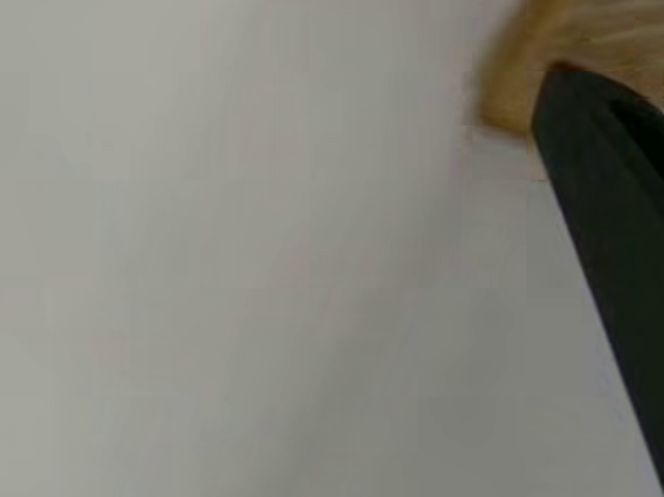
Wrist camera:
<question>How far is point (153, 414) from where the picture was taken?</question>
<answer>0.318 m</answer>
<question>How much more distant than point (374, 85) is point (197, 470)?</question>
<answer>0.045 m</answer>
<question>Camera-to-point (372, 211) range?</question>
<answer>0.289 m</answer>
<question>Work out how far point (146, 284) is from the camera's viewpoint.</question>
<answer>0.304 m</answer>
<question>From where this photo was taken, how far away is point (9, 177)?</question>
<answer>0.297 m</answer>
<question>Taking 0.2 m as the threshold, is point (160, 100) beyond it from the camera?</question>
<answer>yes</answer>
